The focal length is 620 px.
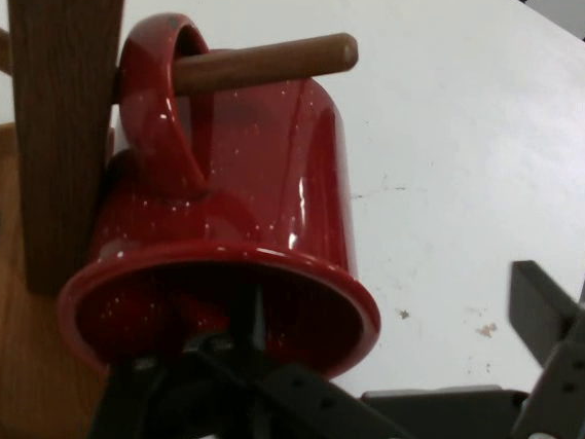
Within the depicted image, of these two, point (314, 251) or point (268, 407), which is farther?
point (314, 251)

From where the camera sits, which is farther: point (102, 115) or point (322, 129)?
point (322, 129)

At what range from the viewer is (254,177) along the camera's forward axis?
6.88 inches

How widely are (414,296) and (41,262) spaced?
0.613 ft

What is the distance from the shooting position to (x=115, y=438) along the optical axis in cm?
10.6

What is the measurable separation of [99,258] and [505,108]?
1.104 ft

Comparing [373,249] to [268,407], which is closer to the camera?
[268,407]

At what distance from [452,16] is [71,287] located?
0.38m

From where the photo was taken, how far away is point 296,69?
149 millimetres

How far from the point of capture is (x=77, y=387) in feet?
0.78

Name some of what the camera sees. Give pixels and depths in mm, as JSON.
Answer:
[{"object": "mug", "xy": [228, 208], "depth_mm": 166}]

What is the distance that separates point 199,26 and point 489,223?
0.684ft

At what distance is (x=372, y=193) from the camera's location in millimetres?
352

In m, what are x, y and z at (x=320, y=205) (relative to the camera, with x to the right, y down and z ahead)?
(0.008, -0.004, 0.182)

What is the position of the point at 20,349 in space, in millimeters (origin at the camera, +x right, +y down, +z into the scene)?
(-105, 50, 240)

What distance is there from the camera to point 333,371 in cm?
21.3

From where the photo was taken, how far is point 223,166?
0.570 ft

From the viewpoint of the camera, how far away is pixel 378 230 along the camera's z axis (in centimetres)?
34.1
